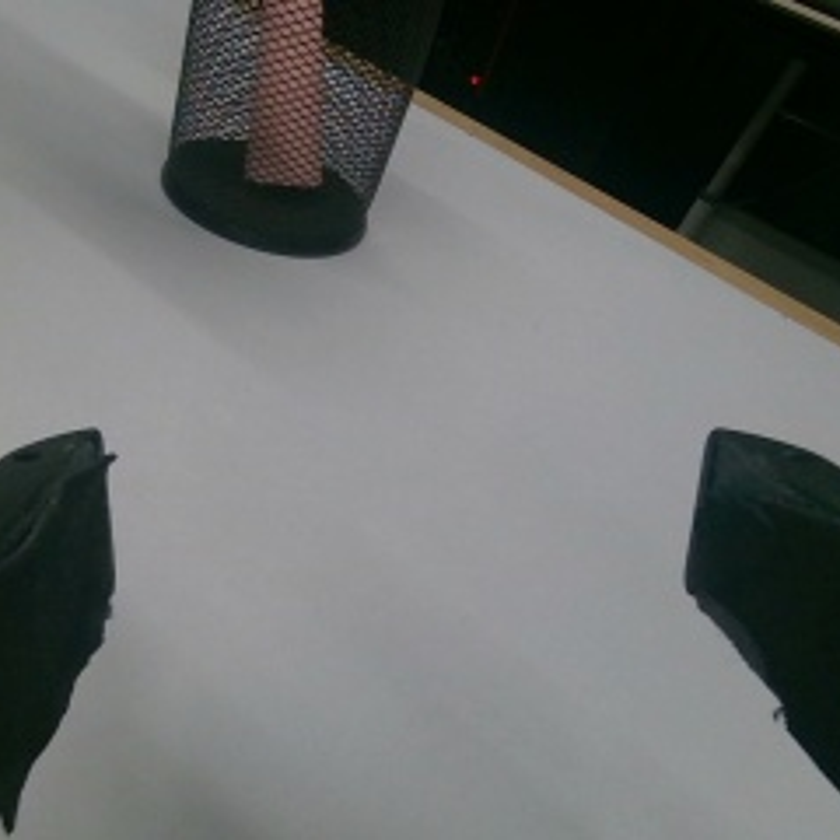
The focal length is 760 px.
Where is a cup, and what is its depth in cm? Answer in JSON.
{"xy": [271, 215], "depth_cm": 27.4}
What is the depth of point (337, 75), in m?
0.24
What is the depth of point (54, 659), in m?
0.08
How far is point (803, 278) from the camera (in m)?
1.50
